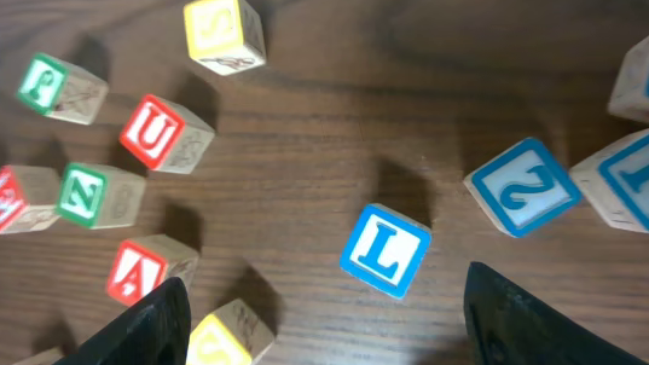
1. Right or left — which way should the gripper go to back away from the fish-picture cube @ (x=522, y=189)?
left
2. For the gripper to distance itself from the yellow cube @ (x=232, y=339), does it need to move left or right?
right
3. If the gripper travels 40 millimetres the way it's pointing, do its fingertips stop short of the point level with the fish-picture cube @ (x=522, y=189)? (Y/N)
Y.
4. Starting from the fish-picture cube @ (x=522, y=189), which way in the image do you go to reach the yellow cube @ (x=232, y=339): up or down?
down
